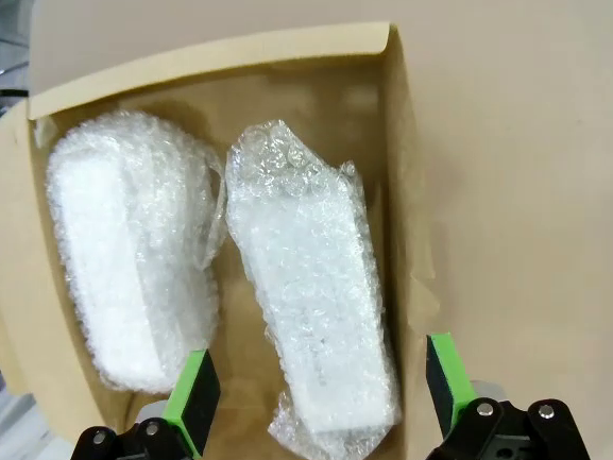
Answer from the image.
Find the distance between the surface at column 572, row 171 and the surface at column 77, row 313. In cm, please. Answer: I'd say 31.9 centimetres.
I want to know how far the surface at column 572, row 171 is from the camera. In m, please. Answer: Approximately 0.216 metres.
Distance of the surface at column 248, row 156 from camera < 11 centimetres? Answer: no
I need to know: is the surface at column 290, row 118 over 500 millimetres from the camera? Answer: no
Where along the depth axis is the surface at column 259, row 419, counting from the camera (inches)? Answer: 10.0 inches, roughly.
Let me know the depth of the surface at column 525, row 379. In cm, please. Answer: It's roughly 25.6 centimetres from the lens.
